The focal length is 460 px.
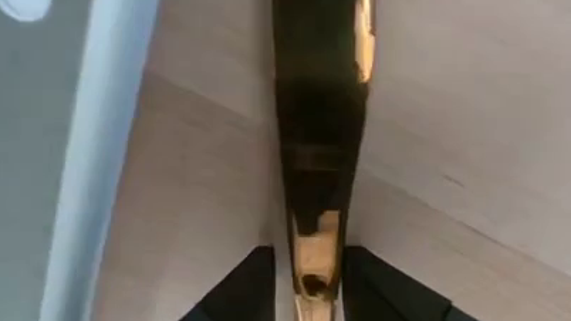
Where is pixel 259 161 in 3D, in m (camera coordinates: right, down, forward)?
(-0.006, 0.000, 0.102)

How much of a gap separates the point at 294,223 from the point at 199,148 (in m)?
0.03

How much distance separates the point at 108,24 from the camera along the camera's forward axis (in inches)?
3.42

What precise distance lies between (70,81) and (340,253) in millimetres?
65

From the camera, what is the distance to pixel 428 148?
0.10 m

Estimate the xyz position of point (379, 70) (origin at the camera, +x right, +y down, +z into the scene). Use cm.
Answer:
(1.9, -1.8, 9.6)

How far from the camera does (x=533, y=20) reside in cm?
9.3

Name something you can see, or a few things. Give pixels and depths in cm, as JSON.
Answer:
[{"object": "gold knife", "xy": [316, 121], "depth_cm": 9.0}]

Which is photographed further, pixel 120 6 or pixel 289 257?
pixel 289 257

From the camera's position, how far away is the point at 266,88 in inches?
3.81

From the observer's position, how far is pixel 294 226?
3.78 inches

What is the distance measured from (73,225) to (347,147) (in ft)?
0.21

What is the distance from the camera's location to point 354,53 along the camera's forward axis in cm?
8.7

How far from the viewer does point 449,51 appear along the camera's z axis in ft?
0.31

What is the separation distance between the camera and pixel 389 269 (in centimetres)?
8.9

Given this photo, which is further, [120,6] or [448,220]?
[448,220]

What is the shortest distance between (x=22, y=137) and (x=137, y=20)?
0.115ft
